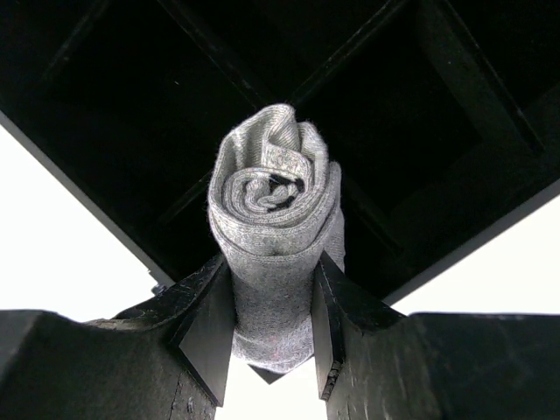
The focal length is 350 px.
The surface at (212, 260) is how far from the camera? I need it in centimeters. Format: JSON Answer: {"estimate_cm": 12.0}
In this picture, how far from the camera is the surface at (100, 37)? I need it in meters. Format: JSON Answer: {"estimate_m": 0.158}
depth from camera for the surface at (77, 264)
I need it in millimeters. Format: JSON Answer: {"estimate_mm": 250}
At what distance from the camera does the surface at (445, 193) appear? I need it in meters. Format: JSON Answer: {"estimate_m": 0.171}
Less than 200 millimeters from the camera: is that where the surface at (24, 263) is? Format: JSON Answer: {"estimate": false}
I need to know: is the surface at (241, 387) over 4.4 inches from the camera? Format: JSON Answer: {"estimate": true}
